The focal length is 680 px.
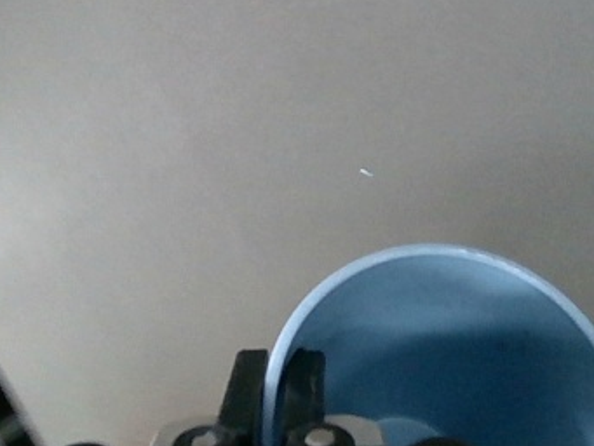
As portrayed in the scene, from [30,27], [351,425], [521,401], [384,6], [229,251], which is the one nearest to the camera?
[351,425]

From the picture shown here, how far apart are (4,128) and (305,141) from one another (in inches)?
16.25

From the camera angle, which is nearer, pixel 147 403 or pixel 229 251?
pixel 229 251

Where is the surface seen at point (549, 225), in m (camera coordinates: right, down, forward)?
(0.121, 0.001, 0.320)

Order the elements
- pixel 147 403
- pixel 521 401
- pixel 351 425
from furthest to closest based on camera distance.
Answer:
pixel 147 403 → pixel 521 401 → pixel 351 425

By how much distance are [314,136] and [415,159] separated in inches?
2.74

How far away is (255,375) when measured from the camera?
0.500 feet

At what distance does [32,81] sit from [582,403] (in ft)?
1.837

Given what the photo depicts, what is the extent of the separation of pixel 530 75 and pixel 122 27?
0.304m

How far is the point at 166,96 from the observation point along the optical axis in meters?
0.479

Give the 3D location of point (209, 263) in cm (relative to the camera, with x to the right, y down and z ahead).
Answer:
(-6.8, 3.1, 53.7)

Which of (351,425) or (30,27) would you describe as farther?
(30,27)

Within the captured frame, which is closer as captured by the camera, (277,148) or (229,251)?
(277,148)

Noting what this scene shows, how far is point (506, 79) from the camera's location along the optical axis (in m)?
0.301

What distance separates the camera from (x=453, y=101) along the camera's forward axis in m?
0.325

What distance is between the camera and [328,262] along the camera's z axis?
0.440 m

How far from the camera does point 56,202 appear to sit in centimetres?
67.9

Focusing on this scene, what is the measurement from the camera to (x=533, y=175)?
12.33 inches

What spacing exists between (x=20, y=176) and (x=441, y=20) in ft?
1.770

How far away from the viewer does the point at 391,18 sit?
0.327m

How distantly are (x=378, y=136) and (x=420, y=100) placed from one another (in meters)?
0.037

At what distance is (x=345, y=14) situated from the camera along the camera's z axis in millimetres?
344

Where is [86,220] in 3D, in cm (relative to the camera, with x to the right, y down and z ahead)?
(-19.9, -0.4, 64.9)
